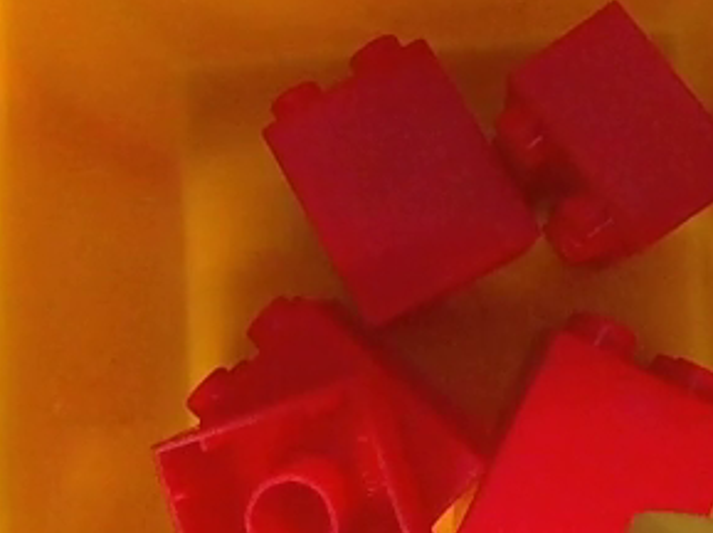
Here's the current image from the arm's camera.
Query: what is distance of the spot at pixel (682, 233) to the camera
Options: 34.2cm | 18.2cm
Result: 18.2cm
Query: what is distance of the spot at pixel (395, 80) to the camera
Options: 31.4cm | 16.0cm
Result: 16.0cm
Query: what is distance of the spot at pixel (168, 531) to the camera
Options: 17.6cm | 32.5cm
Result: 17.6cm
